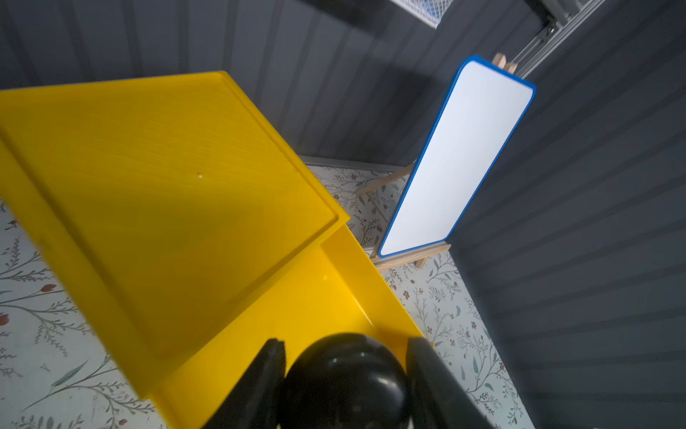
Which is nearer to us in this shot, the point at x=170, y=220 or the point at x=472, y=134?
The point at x=170, y=220

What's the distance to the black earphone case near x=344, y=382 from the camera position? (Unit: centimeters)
Around 6.9 centimeters

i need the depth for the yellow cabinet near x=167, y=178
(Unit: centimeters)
Around 17.7 centimeters

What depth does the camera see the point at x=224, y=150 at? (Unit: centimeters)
Around 21.3 centimeters

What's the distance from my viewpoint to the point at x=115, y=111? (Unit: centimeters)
Around 18.3 centimeters

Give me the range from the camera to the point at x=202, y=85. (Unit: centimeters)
Around 23.6 centimeters

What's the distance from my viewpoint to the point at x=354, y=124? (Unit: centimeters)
Around 57.7 centimeters

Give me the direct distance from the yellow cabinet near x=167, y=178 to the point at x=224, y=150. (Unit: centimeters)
Around 5.2 centimeters

